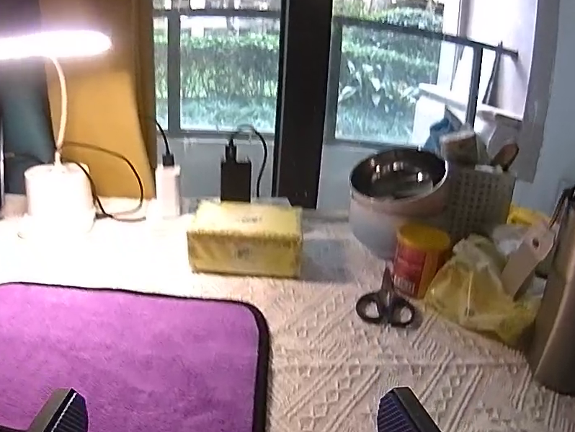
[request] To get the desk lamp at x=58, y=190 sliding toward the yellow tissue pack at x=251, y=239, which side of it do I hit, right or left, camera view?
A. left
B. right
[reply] A.
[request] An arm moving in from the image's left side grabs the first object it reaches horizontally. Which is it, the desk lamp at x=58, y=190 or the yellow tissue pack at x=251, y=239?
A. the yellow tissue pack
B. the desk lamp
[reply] B.
